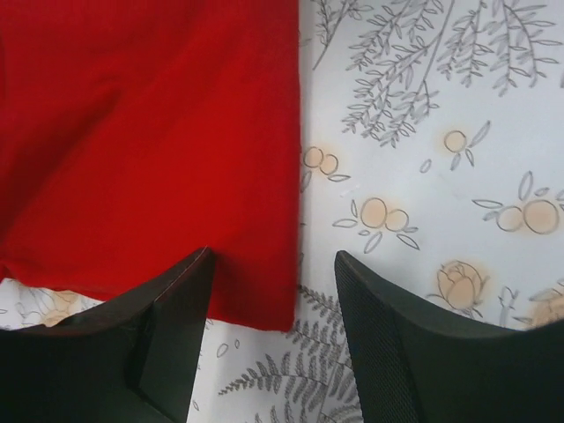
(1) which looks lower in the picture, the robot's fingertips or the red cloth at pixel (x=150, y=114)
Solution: the robot's fingertips
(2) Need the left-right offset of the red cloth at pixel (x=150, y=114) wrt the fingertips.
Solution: 6.2cm to the left
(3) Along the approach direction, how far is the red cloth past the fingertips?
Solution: 6.8cm
